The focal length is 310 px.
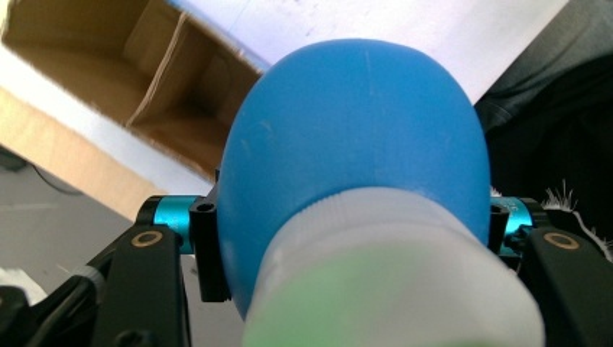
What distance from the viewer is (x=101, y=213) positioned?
3.776ft

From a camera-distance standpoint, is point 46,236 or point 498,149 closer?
point 498,149

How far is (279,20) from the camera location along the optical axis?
37.1cm

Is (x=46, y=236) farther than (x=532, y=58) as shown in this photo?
Yes

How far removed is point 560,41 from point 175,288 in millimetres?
628

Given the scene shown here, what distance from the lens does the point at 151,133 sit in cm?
25.1

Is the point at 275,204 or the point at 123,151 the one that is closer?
the point at 275,204

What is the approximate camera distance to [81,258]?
1.205 metres

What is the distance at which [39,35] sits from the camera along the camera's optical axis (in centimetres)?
25.2

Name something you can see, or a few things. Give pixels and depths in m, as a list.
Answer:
- blue bottle (354, 136): 0.081 m

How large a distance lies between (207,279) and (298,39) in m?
0.340

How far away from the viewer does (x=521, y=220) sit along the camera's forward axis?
0.101m

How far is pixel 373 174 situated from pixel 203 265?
0.063 metres

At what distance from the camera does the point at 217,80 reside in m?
0.383

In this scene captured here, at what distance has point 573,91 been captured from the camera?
1.533ft

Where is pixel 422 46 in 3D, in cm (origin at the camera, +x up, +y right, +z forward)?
(15.6, 14.3, 38.6)

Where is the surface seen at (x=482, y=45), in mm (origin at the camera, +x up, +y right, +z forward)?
(159, 217, 386)

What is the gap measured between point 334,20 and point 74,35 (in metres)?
0.267
